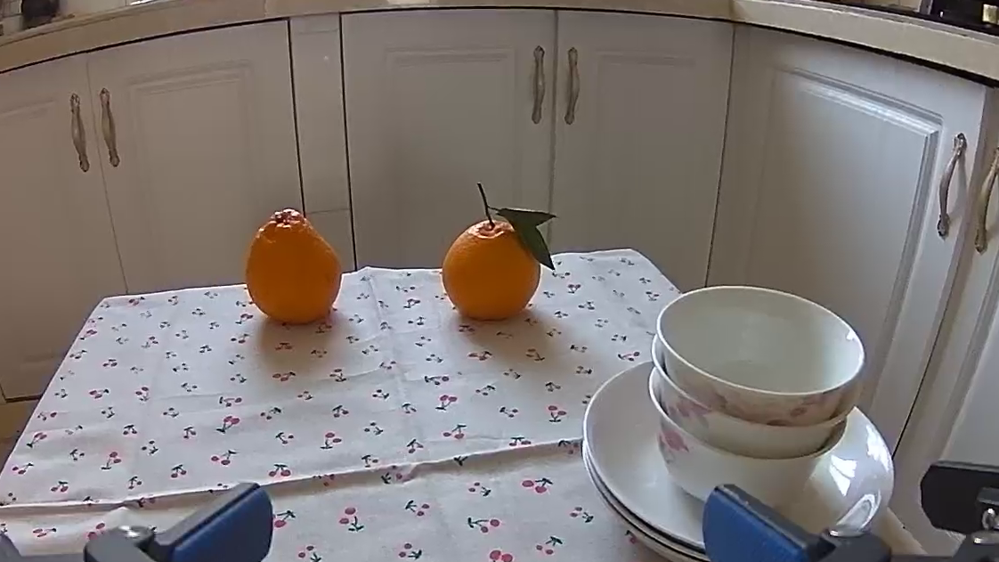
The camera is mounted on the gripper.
- If the photo were rotated 360 degrees, which side would the small white bowl near (701, 468) end up on, left or right?
= right
- Panning which way, right or left, would be sensible if you want the orange near (296, 275) centred in the shot?
= left
